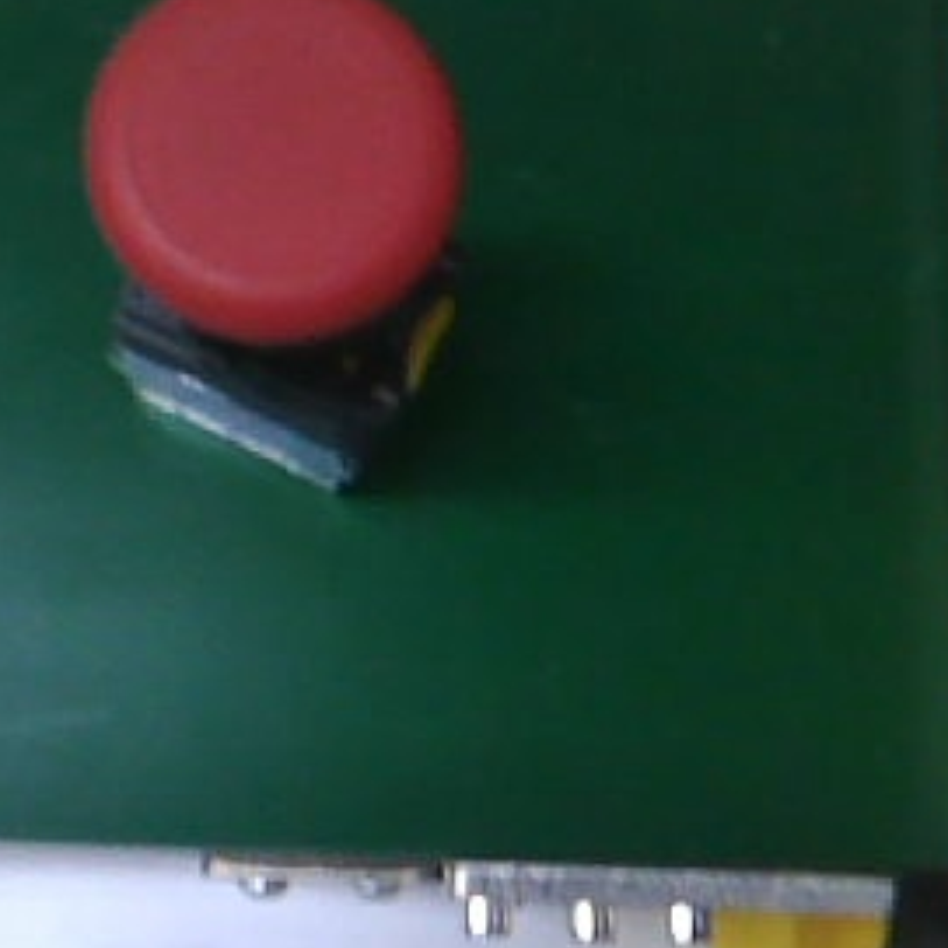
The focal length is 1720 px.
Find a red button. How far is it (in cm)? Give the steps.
Position in the image: (271, 152)
Opposite edges: (85, 155), (460, 155)
Span in pixels = 460 − 85 = 375 px
True span ≈ 3.9 cm
Depth = focal length × true span / span in pixels = 1720 × 3.9 / 375 = 17.9 cm
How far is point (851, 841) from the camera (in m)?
0.24
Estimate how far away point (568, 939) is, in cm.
30.2
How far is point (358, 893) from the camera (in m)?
0.30
